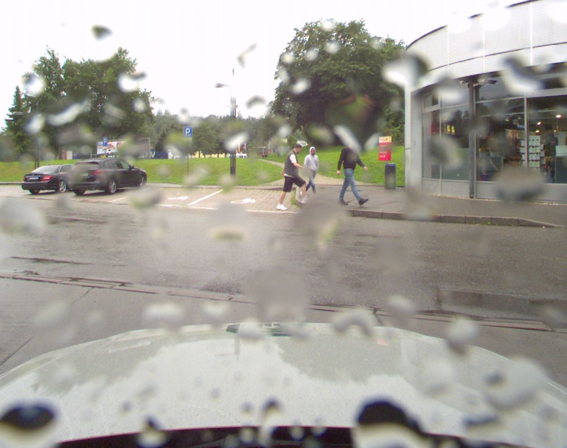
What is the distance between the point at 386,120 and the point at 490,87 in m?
26.6

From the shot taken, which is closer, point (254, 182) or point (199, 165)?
point (254, 182)

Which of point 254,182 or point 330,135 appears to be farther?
point 330,135

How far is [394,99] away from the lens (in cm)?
4167

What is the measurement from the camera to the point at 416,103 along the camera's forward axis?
1664cm

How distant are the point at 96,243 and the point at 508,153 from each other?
50.2 feet

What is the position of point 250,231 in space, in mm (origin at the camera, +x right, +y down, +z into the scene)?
(-717, 117, 9417)

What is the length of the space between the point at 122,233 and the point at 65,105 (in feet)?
158

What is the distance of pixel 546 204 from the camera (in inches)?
481

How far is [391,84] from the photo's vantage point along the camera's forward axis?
134 feet

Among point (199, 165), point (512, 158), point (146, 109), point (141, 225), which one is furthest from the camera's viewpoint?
point (146, 109)

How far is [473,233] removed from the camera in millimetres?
8887

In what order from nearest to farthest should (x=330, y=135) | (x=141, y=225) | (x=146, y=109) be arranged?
(x=141, y=225)
(x=330, y=135)
(x=146, y=109)

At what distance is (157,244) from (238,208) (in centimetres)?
605

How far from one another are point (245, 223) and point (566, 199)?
8.59 meters

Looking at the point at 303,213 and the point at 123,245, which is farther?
the point at 303,213

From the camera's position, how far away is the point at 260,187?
2017 cm

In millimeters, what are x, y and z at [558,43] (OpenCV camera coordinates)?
(7116, -4642, 11670)

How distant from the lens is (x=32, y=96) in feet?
165

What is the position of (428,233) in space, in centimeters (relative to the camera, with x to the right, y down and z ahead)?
(272, 15, 896)

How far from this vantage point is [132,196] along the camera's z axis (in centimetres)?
1886

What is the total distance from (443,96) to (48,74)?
4854cm

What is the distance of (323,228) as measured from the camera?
9.50 meters
